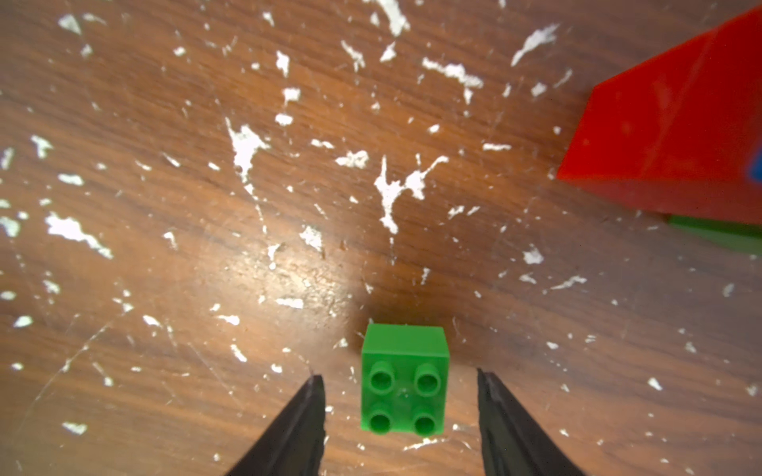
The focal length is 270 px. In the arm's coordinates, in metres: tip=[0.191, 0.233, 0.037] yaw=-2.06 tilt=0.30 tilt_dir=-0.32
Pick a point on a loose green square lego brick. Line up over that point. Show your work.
Loose green square lego brick: pixel (404, 379)
Where the gripper would land: (396, 391)
Offset right in the picture ≈ 0.003 m
Offset up in the picture ≈ 0.004 m
Picture right, in the arm's axes = (cos(yaw), sin(yaw)) = (cos(-2.06), sin(-2.06)) = (-0.470, -0.883)
Picture up, in the arm's axes = (-sin(yaw), cos(yaw)) = (0.883, -0.470)
Move = offset right · picture right + offset up · picture up = 0.003 · (-0.470, -0.883) + 0.004 · (0.883, -0.470) = (0.002, -0.005) m
New position = tip + move = (0.191, 0.233) + (0.002, -0.005) = (0.193, 0.228) m
Length of the move = √(0.002² + (-0.005)²) = 0.005 m
Lined up before moving (within 0.02 m)? 0.005 < 0.02, so yes
